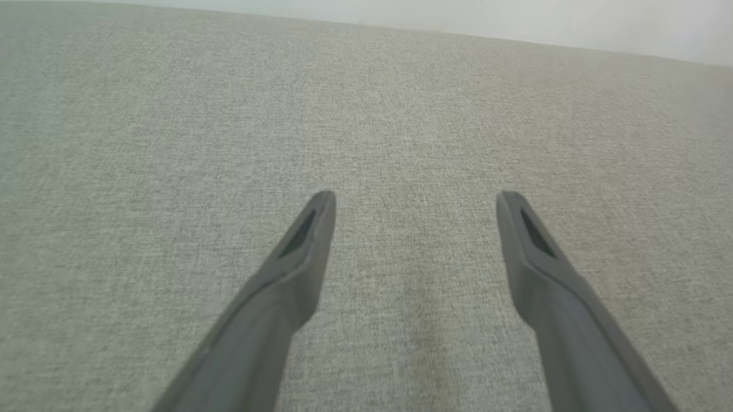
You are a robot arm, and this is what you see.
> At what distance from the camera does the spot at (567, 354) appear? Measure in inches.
2.5 in.
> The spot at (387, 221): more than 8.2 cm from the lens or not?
Yep.
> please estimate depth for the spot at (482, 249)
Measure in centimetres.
16.7 cm.
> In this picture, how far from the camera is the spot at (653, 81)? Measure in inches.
12.4 in.
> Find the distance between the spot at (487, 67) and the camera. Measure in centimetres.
28.6 cm.
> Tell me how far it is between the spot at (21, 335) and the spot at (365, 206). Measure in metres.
0.120 m.
